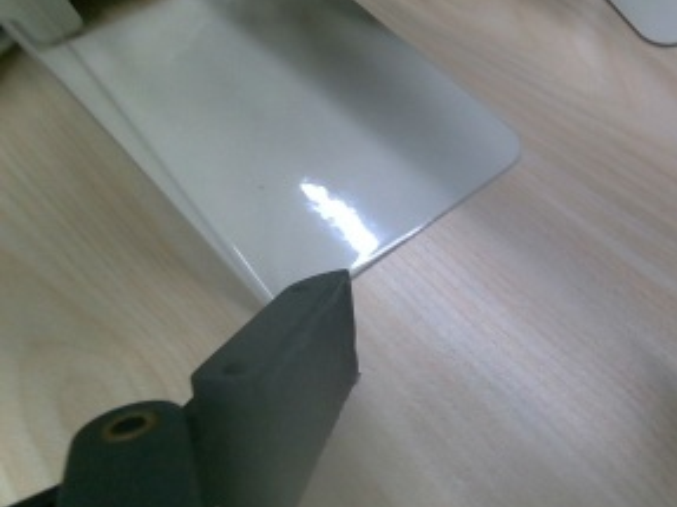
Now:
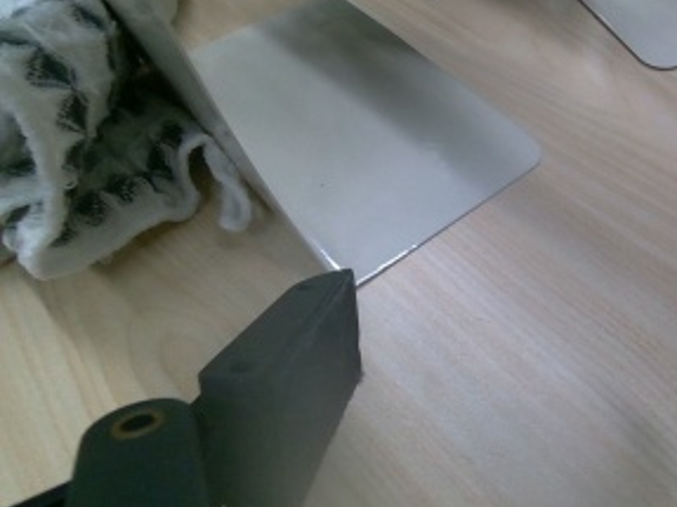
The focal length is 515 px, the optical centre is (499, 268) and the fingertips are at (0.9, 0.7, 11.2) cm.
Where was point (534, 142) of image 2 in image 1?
[513, 135]
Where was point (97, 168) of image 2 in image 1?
out of view
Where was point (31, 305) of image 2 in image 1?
out of view
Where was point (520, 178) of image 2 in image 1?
[493, 179]
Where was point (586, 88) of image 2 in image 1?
[576, 68]
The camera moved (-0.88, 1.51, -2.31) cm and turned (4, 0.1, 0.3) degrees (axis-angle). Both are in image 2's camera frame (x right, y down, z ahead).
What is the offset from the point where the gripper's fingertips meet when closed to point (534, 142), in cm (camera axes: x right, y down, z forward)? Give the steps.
Match in image 1: (513, 135)
Lens distortion: small
With the camera's turn undone = (513, 135) rotated by (-4, -0.1, -0.3) degrees = (511, 173)
Parallax in y = 173 − 142 = 31 px
Pixels from centre = 173 − 268 = -95 px
Depth = (focal length × move down − pixels from centre × move ahead) / parallax = (515 × 1.51 − (-95) × (-2.31)) / 31 = (777.65 − 219.45) / 31 = 558.2 / 31 = 18.0 cm
Right of the camera = (x − centre x) × depth / focal length = (534 − 499) × 18.0 / 515 = 1.2 cm
Down from the camera = (y − centre y) × depth / focal length = (142 − 268) × 18.0 / 515 = -4.4 cm
Offset = (right, down, depth) − fingertips = (1.2, -4.4, 18.0) − (0.9, 0.7, 11.2) = (0.3, -5.1, 6.8) cm
Would the fingertips close on that exact spot? no
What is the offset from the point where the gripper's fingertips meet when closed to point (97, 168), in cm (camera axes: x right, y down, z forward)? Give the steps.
Match in image 1: out of view, so can't triangulate
Depth ≈ 15.2 cm
Right of the camera = (x − centre x) × depth / focal length = (97 − 499) × 15.2 / 515 = -11.9 cm
Down from the camera = (y − centre y) × depth / focal length = (168 − 268) × 15.2 / 515 = -3.0 cm
Offset = (right, down, depth) − fingertips = (-11.9, -3.0, 15.2) − (0.9, 0.7, 11.2) = (-12.8, -3.7, 4.0) cm
Would the fingertips close on that exact spot? no
